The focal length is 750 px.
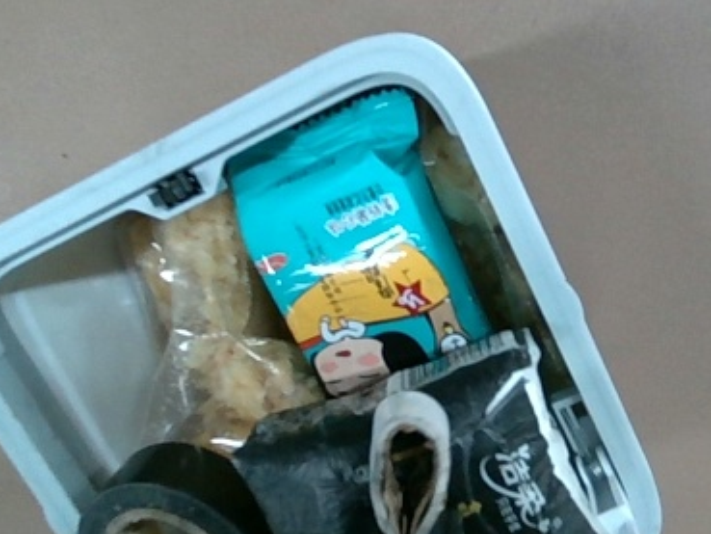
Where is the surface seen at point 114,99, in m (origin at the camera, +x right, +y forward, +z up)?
(-0.093, 0.308, 0.066)

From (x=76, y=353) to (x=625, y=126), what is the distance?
0.666 ft

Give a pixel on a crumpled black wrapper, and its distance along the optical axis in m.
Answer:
(498, 469), 0.156 m

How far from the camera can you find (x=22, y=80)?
0.313 m

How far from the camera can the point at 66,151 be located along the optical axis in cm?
31.6

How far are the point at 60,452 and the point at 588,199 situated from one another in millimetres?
197

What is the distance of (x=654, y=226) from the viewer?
277mm

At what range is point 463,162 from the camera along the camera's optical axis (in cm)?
18.9

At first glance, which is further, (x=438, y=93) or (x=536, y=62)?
(x=536, y=62)

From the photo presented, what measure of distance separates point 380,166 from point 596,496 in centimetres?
9.4

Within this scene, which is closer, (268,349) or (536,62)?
(268,349)

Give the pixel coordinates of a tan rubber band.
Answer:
(405, 469)

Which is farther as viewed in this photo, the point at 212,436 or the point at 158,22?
the point at 158,22

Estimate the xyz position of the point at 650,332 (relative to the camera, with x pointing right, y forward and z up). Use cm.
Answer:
(11.8, 28.6, -2.6)

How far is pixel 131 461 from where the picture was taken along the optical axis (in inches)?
7.65

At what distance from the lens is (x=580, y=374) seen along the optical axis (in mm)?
175

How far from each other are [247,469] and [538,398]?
0.066 metres

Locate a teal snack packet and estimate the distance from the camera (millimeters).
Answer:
[349,267], 188 millimeters

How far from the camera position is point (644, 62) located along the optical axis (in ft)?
0.874

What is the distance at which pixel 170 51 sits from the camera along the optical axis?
29.9 cm
